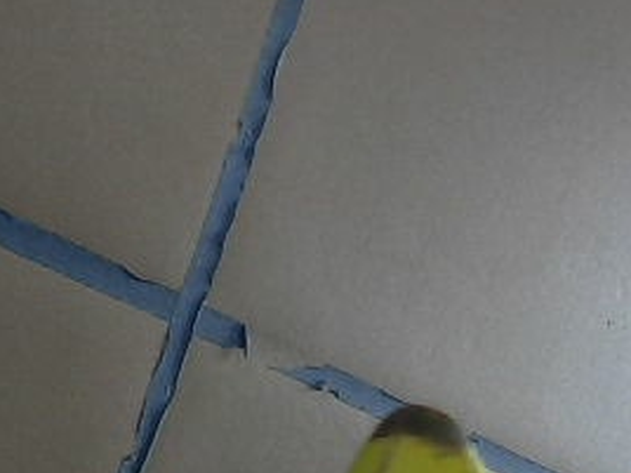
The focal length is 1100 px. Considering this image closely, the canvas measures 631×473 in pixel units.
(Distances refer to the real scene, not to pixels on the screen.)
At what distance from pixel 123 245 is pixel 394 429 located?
0.695 ft

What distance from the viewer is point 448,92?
0.417 meters

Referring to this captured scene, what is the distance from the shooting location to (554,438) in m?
0.449

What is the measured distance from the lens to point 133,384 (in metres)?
0.327

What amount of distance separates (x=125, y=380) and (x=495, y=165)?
18.0 cm

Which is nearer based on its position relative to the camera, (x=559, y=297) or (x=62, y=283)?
(x=62, y=283)

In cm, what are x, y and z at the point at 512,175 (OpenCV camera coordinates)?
(7.7, -2.4, 43.8)

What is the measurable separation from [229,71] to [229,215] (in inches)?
1.79

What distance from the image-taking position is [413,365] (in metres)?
0.401

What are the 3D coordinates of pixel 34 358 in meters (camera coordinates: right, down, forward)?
(-0.080, 0.035, 0.308)

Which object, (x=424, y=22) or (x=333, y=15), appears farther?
(x=424, y=22)

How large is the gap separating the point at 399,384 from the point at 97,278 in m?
0.127

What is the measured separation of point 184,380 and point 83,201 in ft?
0.210

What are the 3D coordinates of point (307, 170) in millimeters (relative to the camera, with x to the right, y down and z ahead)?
(-3, -22, 374)

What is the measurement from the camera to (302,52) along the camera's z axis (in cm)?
37.4

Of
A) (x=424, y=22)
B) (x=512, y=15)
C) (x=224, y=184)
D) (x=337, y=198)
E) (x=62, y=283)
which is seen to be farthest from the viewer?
(x=512, y=15)

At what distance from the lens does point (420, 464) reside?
0.416 feet

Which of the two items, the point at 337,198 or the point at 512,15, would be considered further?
the point at 512,15

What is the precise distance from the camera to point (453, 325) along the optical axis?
0.415 meters

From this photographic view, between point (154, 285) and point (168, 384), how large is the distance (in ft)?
0.102

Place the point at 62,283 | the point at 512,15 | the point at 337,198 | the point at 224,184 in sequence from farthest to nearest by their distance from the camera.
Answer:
the point at 512,15, the point at 337,198, the point at 224,184, the point at 62,283

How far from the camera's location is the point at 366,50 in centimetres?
39.3

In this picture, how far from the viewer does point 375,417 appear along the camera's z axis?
388 mm
